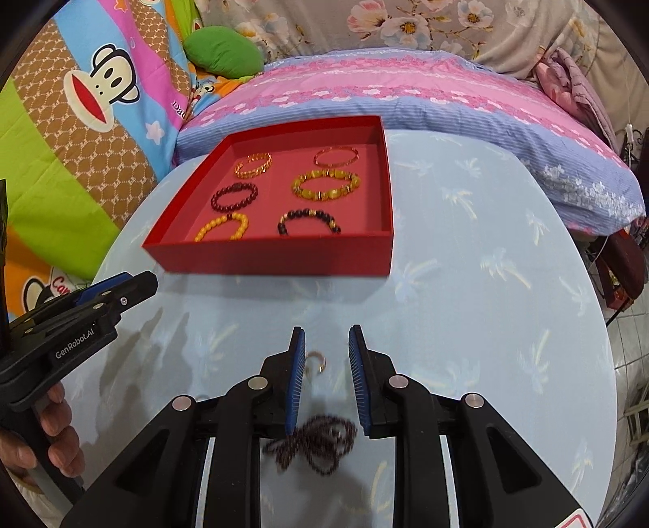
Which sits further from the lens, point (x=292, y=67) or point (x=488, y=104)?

point (x=292, y=67)

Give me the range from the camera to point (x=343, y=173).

~11.3 inches

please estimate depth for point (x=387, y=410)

~2.7 inches

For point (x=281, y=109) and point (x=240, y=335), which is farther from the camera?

point (x=281, y=109)

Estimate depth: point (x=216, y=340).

~7.6 inches

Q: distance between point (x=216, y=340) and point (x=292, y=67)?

~39.2 inches

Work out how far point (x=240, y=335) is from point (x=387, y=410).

~6.1 inches

